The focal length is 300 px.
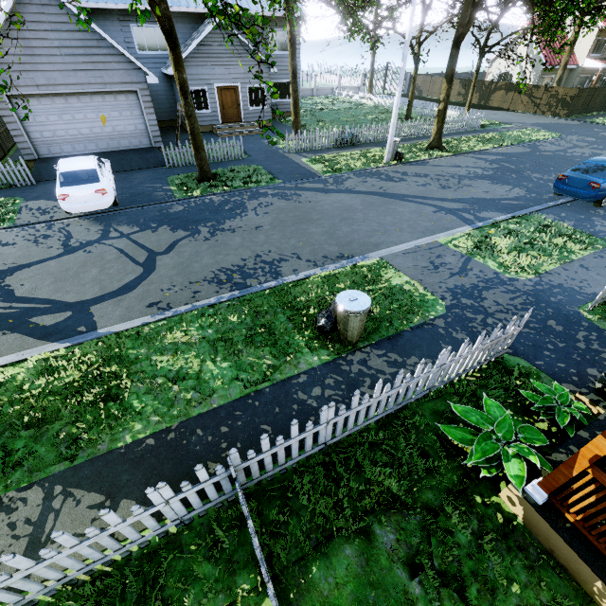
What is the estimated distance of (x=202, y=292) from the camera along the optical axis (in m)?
7.61

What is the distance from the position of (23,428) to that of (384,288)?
7.42m

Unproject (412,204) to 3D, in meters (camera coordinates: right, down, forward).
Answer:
(4.32, -3.91, 11.98)

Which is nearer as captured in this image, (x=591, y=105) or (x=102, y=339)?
(x=102, y=339)

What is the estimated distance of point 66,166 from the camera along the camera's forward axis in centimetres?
1074

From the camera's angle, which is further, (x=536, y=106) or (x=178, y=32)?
(x=536, y=106)

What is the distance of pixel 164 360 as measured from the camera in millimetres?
5844

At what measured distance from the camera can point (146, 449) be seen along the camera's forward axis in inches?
177

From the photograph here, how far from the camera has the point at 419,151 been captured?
17797 millimetres

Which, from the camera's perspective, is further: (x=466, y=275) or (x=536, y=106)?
(x=536, y=106)

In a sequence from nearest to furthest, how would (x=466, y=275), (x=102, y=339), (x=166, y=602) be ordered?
(x=166, y=602) → (x=102, y=339) → (x=466, y=275)

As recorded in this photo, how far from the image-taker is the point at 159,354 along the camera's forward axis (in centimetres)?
591

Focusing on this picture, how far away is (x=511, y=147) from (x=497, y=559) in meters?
23.0

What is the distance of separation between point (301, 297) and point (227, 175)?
951 centimetres

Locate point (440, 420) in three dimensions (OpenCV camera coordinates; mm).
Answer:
(2147, 1837, 4723)

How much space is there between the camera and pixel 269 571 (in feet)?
11.1

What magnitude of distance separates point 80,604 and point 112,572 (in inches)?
15.1

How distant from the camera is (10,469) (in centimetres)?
420

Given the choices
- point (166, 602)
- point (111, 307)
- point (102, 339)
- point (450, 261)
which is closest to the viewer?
point (166, 602)

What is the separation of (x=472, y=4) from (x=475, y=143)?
23.6 ft

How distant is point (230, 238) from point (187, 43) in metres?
17.6

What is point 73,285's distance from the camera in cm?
777

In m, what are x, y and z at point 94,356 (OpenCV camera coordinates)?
(-4.06, 1.04, 5.89)
